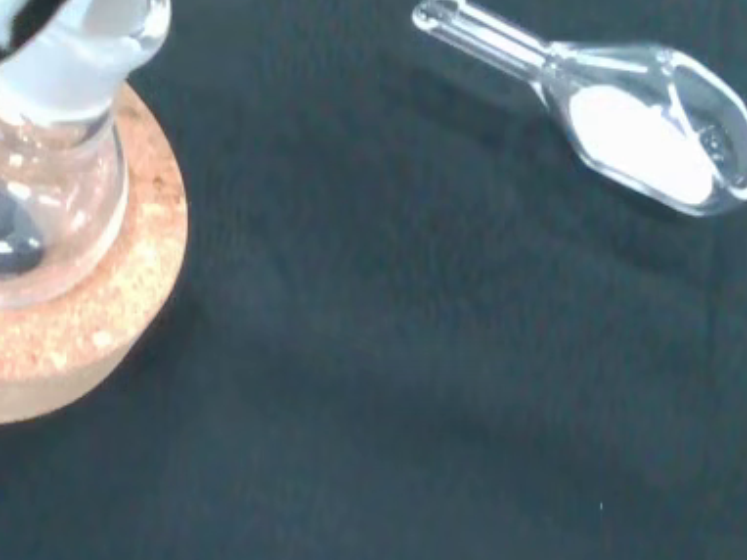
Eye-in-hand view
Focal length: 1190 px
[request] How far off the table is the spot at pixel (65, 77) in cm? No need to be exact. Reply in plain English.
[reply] It's 8cm up.
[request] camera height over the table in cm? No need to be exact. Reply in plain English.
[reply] It's 24cm up.
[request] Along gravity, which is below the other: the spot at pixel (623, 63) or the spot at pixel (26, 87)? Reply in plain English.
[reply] The spot at pixel (623, 63) is lower.
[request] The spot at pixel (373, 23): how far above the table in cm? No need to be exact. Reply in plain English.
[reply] Its height is 0cm.
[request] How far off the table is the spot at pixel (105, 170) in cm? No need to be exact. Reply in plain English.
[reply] It's 4cm up.
